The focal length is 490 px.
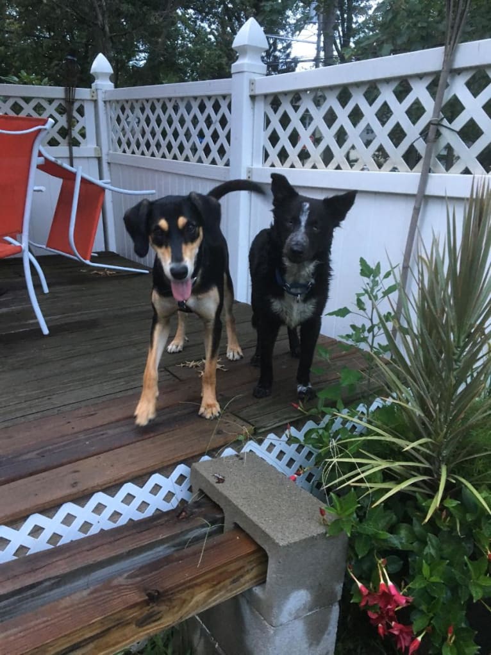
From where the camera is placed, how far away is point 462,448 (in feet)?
5.63

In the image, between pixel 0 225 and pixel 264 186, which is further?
pixel 264 186

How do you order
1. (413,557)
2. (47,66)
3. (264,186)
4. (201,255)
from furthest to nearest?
(47,66)
(264,186)
(201,255)
(413,557)

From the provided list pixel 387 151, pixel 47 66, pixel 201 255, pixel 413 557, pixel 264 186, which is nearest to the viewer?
pixel 413 557

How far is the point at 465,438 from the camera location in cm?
169

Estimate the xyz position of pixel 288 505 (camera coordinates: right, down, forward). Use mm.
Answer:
(143, 591, 1623)

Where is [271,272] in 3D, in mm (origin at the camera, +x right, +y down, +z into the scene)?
(127, -270, 2398)

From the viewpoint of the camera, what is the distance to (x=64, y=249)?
15.1 ft

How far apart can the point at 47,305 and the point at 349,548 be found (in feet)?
9.89

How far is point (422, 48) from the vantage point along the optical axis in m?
4.08

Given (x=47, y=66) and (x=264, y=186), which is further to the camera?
(x=47, y=66)

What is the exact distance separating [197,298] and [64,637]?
1.39m

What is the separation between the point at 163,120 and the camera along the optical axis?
4777 millimetres

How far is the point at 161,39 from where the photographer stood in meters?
11.4

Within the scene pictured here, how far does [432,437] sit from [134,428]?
121cm

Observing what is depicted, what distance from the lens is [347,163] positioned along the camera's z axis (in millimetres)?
3184

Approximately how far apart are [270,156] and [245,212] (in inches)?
18.2

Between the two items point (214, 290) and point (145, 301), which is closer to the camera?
point (214, 290)

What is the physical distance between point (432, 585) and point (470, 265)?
97cm

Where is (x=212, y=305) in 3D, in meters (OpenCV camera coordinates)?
(-0.15, -0.10, 2.27)

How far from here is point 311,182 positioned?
132 inches

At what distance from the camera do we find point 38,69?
39.1 ft

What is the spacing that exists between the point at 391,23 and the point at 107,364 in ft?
12.6
